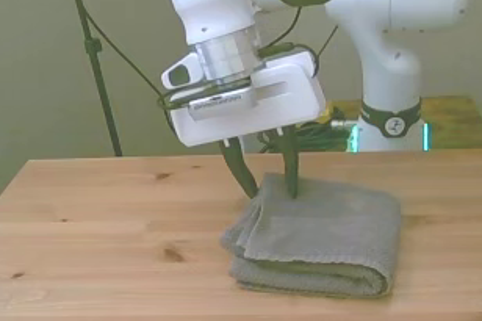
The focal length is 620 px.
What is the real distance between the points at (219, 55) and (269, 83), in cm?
6.9
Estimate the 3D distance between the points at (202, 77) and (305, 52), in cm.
12.7
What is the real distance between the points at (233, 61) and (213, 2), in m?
0.070
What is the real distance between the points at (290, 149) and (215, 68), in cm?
13.8
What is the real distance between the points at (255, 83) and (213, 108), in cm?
6.9
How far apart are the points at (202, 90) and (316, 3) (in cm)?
17.4
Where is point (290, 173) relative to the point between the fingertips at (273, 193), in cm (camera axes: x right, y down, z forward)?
2.4, -2.6, -3.3
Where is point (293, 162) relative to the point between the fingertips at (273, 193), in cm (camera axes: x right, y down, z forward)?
2.8, -4.0, -4.1
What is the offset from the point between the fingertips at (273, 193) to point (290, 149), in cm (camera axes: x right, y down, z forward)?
2.4, -5.5, -4.7
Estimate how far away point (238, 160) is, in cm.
81.8
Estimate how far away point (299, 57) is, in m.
0.735
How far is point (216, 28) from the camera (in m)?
0.711
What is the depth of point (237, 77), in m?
0.744
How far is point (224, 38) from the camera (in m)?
0.714
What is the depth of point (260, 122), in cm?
77.0
